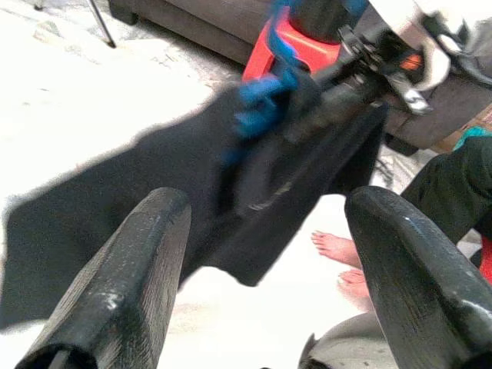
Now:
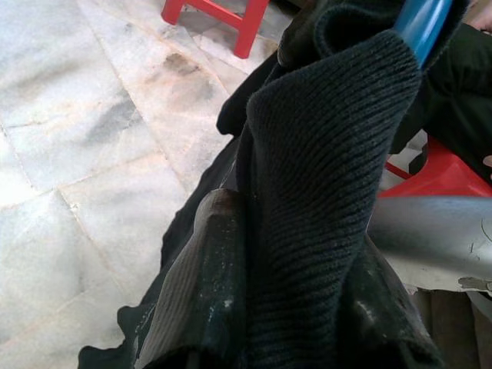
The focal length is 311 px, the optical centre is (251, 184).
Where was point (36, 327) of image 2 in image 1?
out of view
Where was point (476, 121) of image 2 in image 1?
out of view
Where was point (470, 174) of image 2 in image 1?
out of view
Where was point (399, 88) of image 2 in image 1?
moved
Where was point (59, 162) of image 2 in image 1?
hidden
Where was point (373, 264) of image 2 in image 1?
on the gripper
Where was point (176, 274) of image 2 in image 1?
on the gripper
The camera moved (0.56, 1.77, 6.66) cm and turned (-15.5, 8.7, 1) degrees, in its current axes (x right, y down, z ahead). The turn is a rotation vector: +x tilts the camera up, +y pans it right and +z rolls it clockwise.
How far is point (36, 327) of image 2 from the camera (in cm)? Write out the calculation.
In image 1: out of view, so can't triangulate
Estimated depth ≈ 60.8 cm
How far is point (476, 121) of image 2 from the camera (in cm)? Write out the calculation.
In image 1: out of view, so can't triangulate
Estimated depth ≈ 63.4 cm
